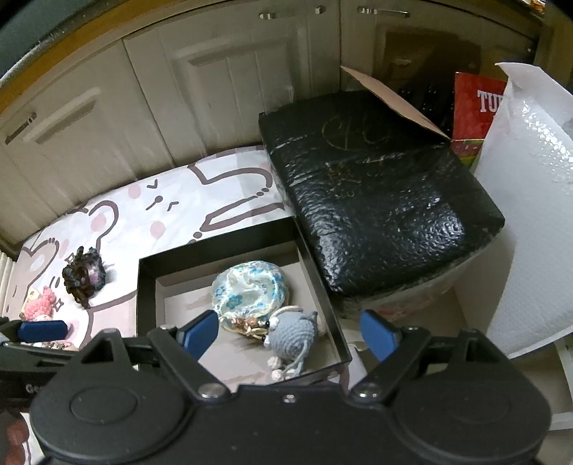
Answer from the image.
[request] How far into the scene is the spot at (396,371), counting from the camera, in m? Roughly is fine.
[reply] About 0.06 m.
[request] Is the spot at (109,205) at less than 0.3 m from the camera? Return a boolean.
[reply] false
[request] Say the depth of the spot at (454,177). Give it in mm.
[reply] Looks like 291 mm.
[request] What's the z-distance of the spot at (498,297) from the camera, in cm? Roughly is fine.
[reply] 33 cm, roughly.
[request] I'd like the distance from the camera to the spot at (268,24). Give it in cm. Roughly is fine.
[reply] About 31 cm from the camera.
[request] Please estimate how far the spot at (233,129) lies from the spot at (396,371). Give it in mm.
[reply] The distance is about 500 mm.
